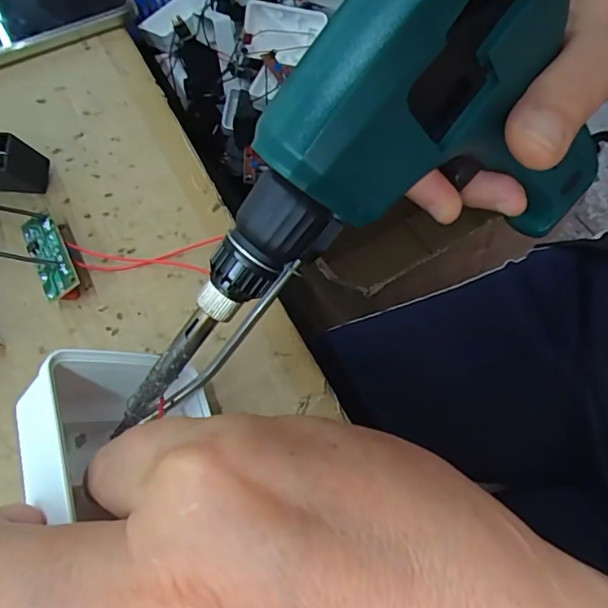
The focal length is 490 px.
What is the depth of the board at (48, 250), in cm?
21.2
